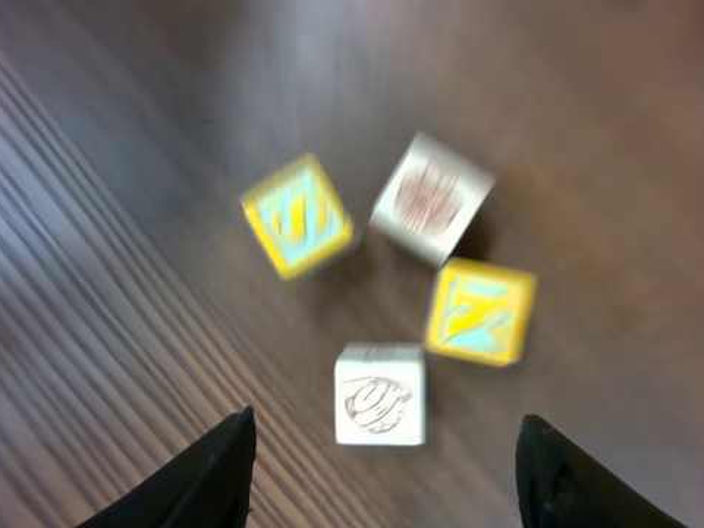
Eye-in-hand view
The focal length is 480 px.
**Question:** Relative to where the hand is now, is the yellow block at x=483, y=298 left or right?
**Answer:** Right.

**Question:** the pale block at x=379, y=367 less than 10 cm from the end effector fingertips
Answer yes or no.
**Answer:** Yes.

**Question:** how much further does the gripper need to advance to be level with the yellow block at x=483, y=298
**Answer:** 6.8 cm.

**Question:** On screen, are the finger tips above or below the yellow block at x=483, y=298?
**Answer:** Below.

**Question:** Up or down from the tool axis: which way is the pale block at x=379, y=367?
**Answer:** Down.

